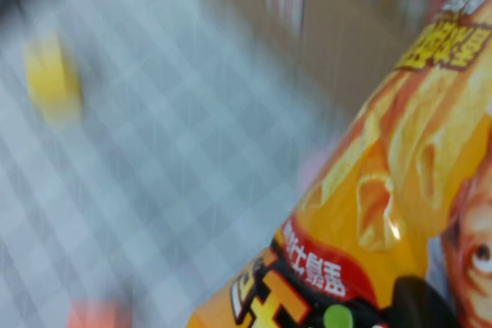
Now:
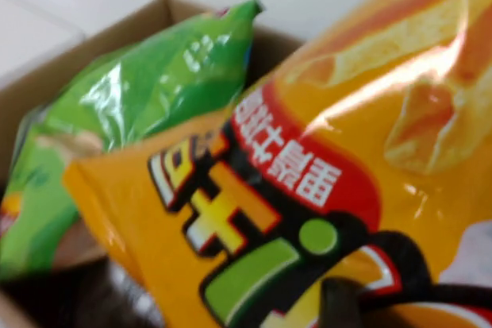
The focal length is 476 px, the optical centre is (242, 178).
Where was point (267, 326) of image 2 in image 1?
out of view
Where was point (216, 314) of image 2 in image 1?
out of view
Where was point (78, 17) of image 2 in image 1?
out of view
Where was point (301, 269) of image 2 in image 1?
moved
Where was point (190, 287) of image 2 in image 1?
out of view
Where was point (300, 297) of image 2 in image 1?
out of view
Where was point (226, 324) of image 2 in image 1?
out of view
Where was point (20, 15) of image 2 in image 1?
out of view
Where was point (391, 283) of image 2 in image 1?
out of view
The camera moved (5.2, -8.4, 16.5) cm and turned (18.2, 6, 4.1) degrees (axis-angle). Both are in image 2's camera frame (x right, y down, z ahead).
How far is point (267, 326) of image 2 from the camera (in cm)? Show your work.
In image 1: out of view, so can't triangulate
Depth by eye ≈ 12.1 cm
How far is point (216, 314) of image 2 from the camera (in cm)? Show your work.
In image 1: out of view, so can't triangulate
Depth by eye ≈ 12.7 cm
